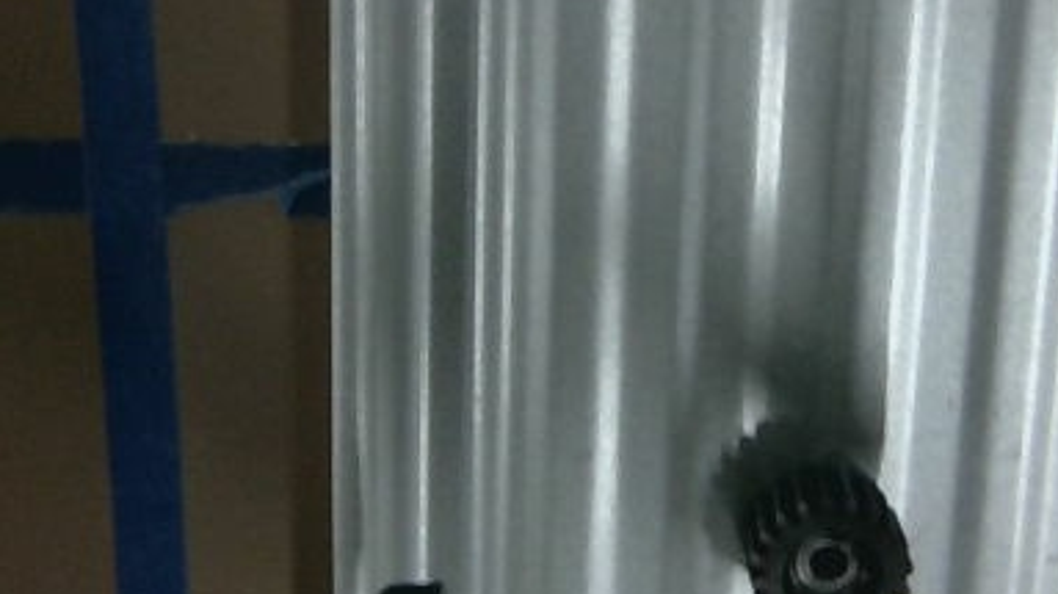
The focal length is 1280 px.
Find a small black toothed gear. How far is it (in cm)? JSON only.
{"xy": [824, 542], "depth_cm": 16.8}
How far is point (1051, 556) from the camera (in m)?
0.18
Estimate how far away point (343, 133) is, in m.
0.17
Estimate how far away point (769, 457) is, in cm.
17.7
